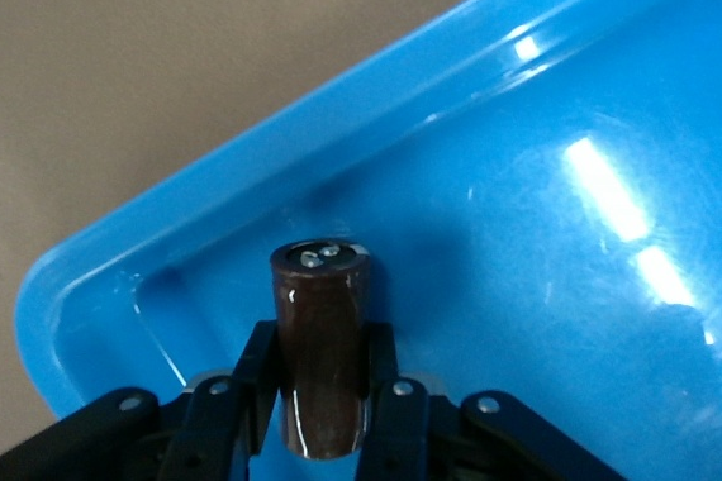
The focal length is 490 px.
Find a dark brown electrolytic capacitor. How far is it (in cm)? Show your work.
Pixel: (321, 348)
Endpoints: (280, 349), (366, 349)
Size in pixels = 366 - 280 = 86 px
Actual size: about 2.5 cm
Depth = focal length * actual size / size in pixels = 490 * 2.5 / 86 = 14.2 cm
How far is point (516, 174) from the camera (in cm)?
14.4
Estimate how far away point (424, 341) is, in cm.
16.1
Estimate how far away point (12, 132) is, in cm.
17.1
